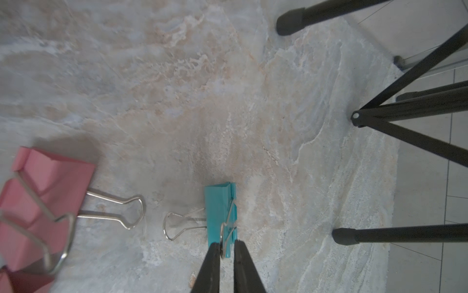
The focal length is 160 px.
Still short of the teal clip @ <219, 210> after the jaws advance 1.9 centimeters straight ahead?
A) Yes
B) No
A
